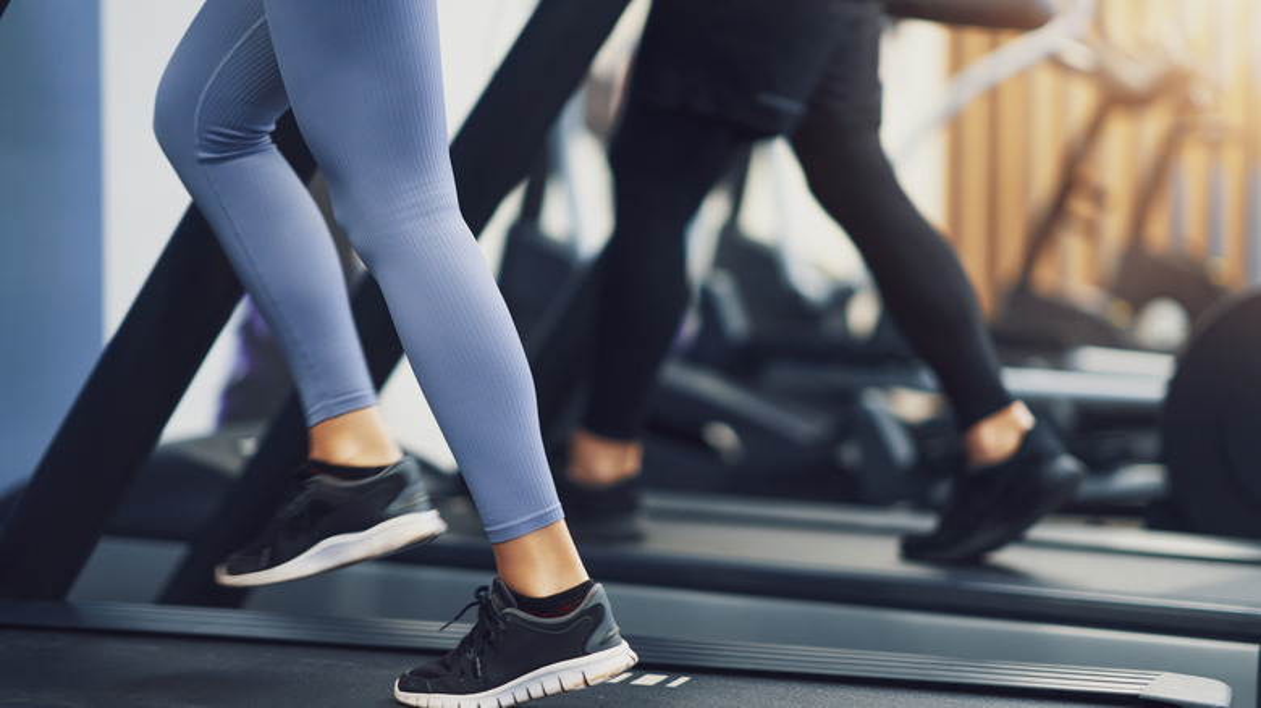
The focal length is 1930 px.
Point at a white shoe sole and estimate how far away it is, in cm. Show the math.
Position in the image: (345, 550)
Edge pixels: (217, 582), (443, 521)
Size in pixels = sqrt((443 - 217)^2 + (582 - 521)^2) = 234 px
True size ≈ 24.8 cm
Depth = focal length * true size / size in pixels = 1930 * 24.8 / 234 = 204.5 cm
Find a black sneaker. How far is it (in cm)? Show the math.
Position in the image: (337, 527)
Edge pixels: (215, 573), (424, 493)
Size in pixels = sqrt((424 - 215)^2 + (573 - 493)^2) = 224 px
True size ≈ 23.7 cm
Depth = focal length * true size / size in pixels = 1930 * 23.7 / 224 = 204.2 cm
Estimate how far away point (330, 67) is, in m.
1.875
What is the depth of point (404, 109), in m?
1.889
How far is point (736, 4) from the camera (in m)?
2.599
